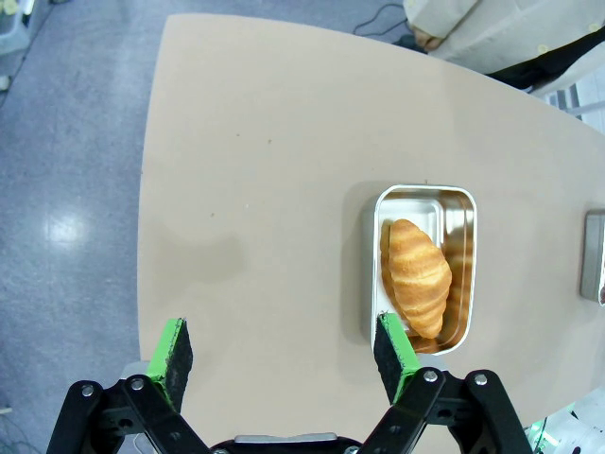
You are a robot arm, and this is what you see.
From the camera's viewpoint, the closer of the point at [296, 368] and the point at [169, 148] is the point at [169, 148].
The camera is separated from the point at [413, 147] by thirty-eight centimetres.
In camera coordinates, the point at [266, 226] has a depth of thirty-five centimetres.
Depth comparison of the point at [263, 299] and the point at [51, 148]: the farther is the point at [51, 148].
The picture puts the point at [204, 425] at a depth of thirty-five centimetres.
